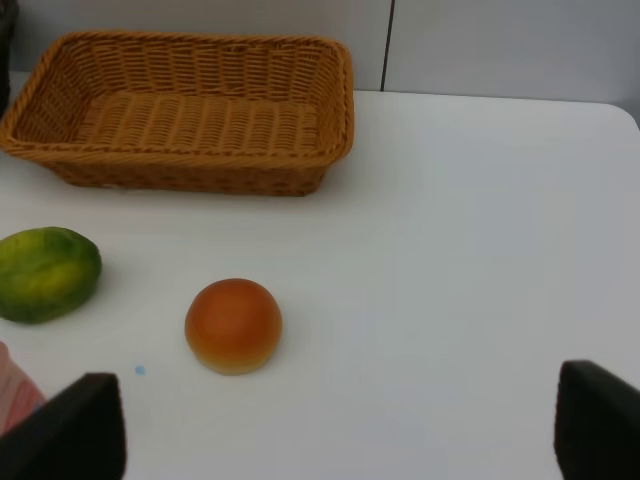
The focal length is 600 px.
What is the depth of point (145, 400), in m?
0.403
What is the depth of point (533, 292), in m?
0.470
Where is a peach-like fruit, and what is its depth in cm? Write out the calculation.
Position in the image: (233, 326)
Endpoints: (212, 369), (255, 282)
Size in the image = sqrt((255 - 212)^2 + (369 - 282)^2) = 97 px
Real size ≈ 6.5 cm
Distance = focal length * real size / size in the image = 600 * 6.5 / 97 = 40.2 cm
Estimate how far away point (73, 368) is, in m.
0.419
